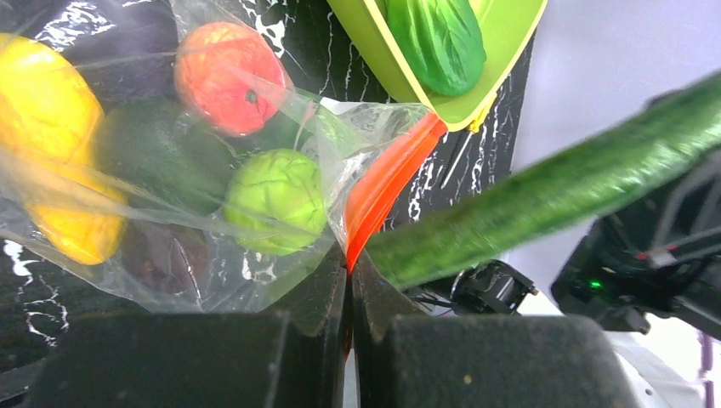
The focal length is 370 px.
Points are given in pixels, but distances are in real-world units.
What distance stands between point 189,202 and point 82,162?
0.063 meters

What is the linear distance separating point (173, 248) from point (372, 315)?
0.210 m

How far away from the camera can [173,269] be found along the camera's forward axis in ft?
0.825

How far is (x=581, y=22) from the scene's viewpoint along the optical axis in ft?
1.983

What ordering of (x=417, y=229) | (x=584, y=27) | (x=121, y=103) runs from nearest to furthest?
(x=417, y=229) < (x=121, y=103) < (x=584, y=27)

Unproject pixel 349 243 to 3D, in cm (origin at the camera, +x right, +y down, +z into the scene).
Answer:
(-0.2, 1.2, 12.4)

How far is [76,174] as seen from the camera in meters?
0.212

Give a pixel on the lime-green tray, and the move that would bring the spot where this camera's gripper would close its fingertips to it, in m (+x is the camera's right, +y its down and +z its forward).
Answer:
[374, 37], offset (0.020, -0.160, 0.157)

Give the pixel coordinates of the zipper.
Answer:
(387, 183)

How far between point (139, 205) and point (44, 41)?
0.362 ft

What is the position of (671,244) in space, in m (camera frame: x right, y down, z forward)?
(0.162, 0.019, 0.185)

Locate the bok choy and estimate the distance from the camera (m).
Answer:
(438,37), 0.367 m

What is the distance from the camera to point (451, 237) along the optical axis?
153 millimetres

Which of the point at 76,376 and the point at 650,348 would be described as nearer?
the point at 76,376

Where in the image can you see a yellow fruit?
(51, 110)

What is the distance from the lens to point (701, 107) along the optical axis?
130 millimetres

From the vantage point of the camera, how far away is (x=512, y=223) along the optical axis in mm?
144

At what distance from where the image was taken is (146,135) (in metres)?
0.238

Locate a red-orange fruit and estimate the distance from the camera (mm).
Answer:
(226, 76), 237 mm

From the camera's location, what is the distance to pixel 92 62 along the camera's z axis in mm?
235

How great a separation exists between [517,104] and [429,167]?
0.806 ft

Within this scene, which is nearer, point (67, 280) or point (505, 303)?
point (67, 280)

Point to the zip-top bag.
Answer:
[366, 136]
